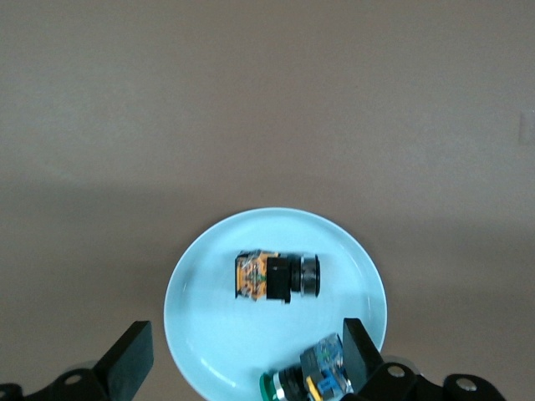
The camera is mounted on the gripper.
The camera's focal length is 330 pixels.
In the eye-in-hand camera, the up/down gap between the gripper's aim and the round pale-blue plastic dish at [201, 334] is 64mm down.
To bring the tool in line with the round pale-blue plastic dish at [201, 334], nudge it left.
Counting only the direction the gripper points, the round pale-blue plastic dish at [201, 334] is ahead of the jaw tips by 116mm.
